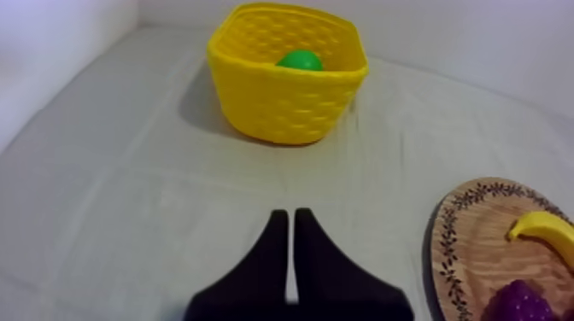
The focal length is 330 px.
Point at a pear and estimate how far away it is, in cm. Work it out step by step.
Location: (299, 61)
Edge pixels: (282, 57), (321, 61)
Apparent size = √((321 - 282)² + (61 - 57)²) = 39 px
Real size ≈ 5.8 cm
Distance = focal length · real size / apparent size = 330 · 5.8 / 39 = 49.1 cm
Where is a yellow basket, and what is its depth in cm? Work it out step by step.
Location: (282, 107)
Edge pixels: (207, 58), (358, 89)
Apparent size = √((358 - 207)² + (89 - 58)²) = 154 px
Real size ≈ 17.9 cm
Distance = focal length · real size / apparent size = 330 · 17.9 / 154 = 38.4 cm
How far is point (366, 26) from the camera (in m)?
0.624
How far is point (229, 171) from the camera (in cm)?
39.6
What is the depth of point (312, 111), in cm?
38.1
